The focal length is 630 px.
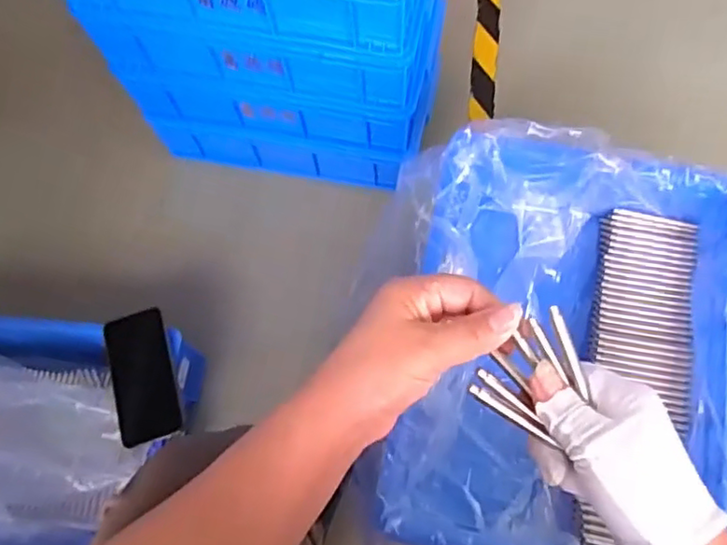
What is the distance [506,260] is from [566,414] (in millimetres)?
392

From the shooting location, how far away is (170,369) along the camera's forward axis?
0.757 m

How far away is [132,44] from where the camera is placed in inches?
31.13

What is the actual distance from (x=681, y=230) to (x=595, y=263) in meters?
0.098

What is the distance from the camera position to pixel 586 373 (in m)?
0.344

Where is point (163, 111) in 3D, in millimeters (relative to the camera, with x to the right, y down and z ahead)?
(-281, -227, 908)

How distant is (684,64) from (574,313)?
0.592 metres

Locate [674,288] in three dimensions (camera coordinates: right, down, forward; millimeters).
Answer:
(330, 17, 652)

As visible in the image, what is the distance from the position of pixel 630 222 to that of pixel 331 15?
39.5 centimetres

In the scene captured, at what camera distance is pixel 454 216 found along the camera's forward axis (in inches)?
24.53

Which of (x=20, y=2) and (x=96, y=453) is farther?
(x=20, y=2)

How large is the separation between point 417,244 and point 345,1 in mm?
263

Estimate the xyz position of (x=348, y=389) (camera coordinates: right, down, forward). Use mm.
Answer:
(-8, 61, 327)

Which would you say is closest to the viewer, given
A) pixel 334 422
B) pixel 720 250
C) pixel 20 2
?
pixel 334 422

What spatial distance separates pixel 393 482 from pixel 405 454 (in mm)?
26

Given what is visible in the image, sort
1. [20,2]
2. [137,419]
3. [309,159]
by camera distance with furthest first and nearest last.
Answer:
[20,2] → [309,159] → [137,419]

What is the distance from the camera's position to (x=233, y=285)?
3.326 feet

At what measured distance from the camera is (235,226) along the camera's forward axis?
1004mm

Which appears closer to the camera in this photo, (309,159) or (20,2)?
(309,159)

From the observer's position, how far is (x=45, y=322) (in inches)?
33.29

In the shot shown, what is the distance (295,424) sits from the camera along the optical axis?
33.3cm

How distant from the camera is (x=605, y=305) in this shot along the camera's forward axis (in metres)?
0.655

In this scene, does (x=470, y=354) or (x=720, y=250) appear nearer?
(x=470, y=354)
